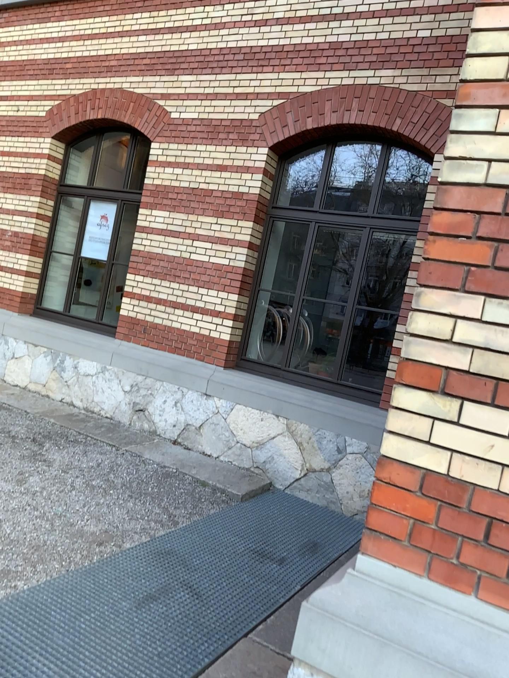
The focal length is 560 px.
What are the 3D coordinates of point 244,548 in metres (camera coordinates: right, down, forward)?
(-0.07, 1.51, 3.92)

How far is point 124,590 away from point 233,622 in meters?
0.61

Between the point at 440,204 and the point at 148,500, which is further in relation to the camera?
the point at 148,500

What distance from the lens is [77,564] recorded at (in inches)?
128

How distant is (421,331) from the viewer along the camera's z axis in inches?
60.9

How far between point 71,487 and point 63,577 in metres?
1.31

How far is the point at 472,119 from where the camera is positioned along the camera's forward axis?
59.9 inches

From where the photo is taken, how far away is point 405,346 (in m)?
1.57

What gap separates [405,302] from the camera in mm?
1602

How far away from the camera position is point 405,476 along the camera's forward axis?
60.8 inches

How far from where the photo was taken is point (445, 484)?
1.49 m

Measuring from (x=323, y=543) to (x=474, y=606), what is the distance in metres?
2.94

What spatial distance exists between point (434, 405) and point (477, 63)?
948 millimetres

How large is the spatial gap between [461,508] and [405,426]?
9.9 inches

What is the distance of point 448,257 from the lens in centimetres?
153

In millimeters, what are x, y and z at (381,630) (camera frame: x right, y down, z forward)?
(333, 777, 1463)

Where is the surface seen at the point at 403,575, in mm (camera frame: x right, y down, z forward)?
(405, 660, 1527)

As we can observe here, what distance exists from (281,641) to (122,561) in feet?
3.60

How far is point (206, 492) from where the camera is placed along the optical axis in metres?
4.80
